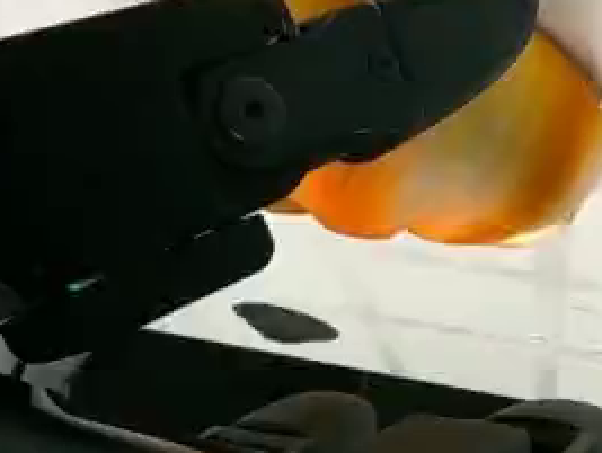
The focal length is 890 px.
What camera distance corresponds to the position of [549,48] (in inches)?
7.33

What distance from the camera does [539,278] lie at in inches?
12.38

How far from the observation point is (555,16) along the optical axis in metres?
0.18

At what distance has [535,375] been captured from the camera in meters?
0.42

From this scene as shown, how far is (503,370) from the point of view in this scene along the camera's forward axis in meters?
0.43

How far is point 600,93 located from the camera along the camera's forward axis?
20.4cm

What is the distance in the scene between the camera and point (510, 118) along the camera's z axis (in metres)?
0.18

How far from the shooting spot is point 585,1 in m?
0.18
